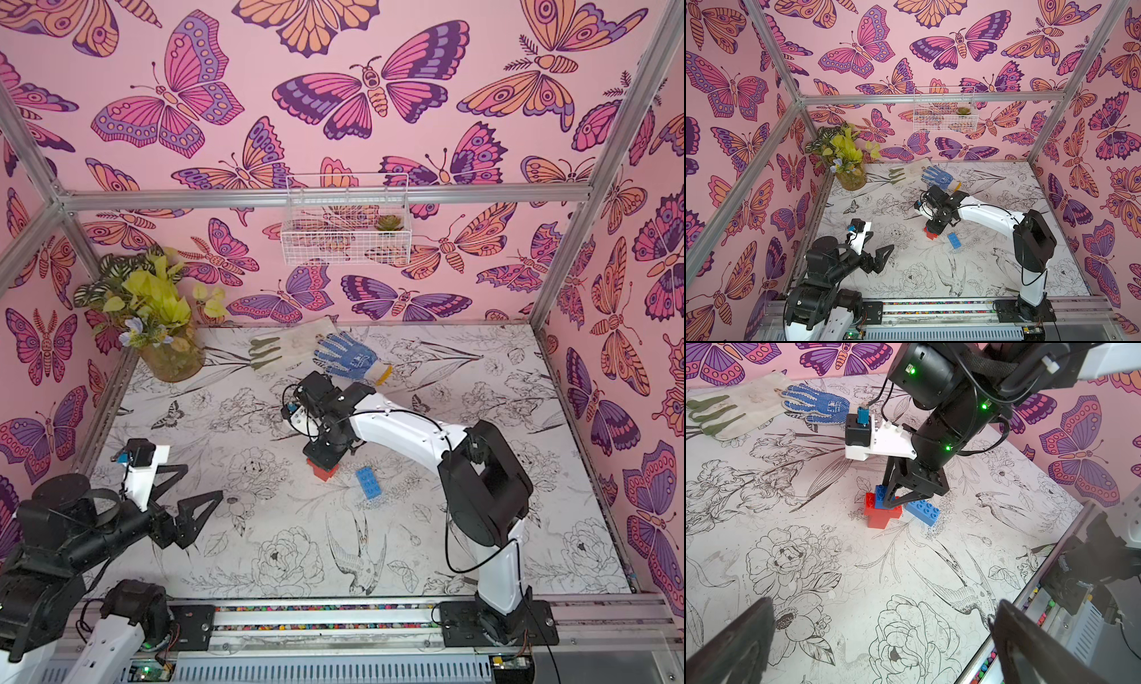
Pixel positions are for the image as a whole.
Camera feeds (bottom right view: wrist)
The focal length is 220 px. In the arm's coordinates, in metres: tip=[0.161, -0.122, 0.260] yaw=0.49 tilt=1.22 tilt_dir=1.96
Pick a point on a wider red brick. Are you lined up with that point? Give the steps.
Wider red brick: pixel (870, 504)
Going straight down, the gripper lands at: (834, 671)
Error right in the picture ~ 0.022 m
Error up in the picture ~ 0.206 m
Picture right, in the arm's axes = (cos(yaw), sin(yaw)) = (cos(0.49), sin(0.49)) = (0.882, 0.471)
Picture up, in the arm's axes = (-sin(yaw), cos(yaw)) = (-0.471, 0.882)
Move = error right * picture right + error up * picture up = 0.022 * (0.882, 0.471) + 0.206 * (-0.471, 0.882) = (-0.078, 0.192) m
Goal = tip + move = (0.161, -0.122) + (-0.078, 0.192) = (0.083, 0.070) m
Distance to move = sqrt((-0.078)**2 + 0.192**2) = 0.207 m
Lined up (within 0.02 m)? 0.207 >= 0.02, so no
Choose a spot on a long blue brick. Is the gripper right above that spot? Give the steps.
Long blue brick: pixel (923, 512)
Going straight down, the gripper lands at: (834, 671)
Error right in the picture ~ 0.134 m
Error up in the picture ~ 0.234 m
Picture right, in the arm's axes = (cos(yaw), sin(yaw)) = (cos(0.49), sin(0.49)) = (0.882, 0.471)
Picture up, in the arm's axes = (-sin(yaw), cos(yaw)) = (-0.471, 0.882)
Move = error right * picture right + error up * picture up = 0.134 * (0.882, 0.471) + 0.234 * (-0.471, 0.882) = (0.008, 0.270) m
Goal = tip + move = (0.161, -0.122) + (0.008, 0.270) = (0.169, 0.148) m
Distance to move = sqrt(0.008**2 + 0.270**2) = 0.270 m
Lined up (within 0.02 m)? 0.270 >= 0.02, so no
